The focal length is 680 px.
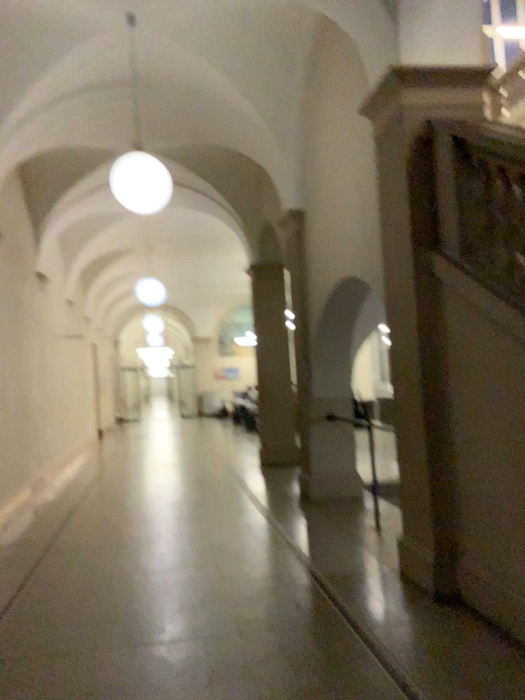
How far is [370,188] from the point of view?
5007 millimetres

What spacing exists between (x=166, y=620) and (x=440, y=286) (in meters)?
2.61

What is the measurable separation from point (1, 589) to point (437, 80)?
449 centimetres

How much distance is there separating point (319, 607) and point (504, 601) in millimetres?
1115

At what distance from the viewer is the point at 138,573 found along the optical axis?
4.98m

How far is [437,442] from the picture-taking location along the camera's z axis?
14.0 feet

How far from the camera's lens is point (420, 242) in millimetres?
4401

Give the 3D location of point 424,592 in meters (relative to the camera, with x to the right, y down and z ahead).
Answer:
(1.03, 1.54, 4.38)

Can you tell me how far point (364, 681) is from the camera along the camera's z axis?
3.16 meters

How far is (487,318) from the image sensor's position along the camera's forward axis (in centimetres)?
370

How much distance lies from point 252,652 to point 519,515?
1531 millimetres

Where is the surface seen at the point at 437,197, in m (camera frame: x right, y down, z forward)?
(1.08, -0.94, 4.25)

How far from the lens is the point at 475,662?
10.9 feet

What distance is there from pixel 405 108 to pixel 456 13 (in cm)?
63

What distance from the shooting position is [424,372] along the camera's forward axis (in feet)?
14.3

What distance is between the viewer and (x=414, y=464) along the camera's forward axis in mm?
4365

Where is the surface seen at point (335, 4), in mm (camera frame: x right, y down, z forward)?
(504, -2403, 4745)
